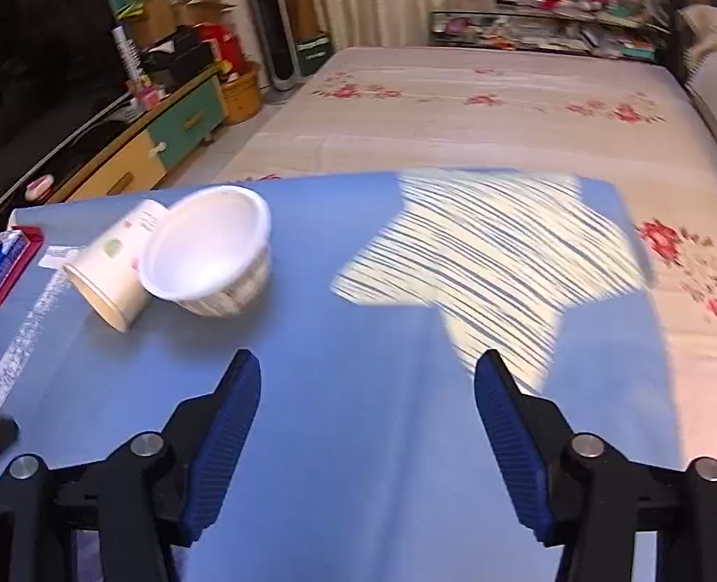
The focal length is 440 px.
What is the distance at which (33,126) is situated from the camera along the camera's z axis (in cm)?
133.6

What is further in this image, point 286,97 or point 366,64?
point 286,97

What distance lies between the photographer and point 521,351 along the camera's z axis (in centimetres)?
23.6

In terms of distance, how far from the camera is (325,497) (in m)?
0.203

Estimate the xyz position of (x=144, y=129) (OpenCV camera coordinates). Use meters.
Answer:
(-0.901, -0.656, 1.595)

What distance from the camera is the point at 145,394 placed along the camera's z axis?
0.258 metres

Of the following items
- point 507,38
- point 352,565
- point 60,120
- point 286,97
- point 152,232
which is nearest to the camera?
point 352,565

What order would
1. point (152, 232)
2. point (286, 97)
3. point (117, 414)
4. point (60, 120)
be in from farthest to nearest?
point (286, 97) → point (60, 120) → point (152, 232) → point (117, 414)

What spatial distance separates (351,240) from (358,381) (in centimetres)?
10.4

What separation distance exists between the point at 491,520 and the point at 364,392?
3.85 inches

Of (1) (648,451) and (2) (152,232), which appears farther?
(2) (152,232)

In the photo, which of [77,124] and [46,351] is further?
[77,124]

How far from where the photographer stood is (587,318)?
9.34 inches

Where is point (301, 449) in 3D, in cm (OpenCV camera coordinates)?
(-3.0, 8.4, 22.3)

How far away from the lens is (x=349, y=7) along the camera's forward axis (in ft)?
7.539

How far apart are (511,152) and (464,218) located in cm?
112.8

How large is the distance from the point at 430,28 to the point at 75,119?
201.6 centimetres

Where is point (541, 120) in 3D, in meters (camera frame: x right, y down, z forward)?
(0.649, -0.594, 1.382)

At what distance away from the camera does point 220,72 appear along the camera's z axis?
197.7 cm

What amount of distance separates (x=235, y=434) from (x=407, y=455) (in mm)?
138

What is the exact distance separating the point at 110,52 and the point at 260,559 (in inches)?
83.60

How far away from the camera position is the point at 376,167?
1.333 metres

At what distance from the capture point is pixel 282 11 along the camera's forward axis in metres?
2.014
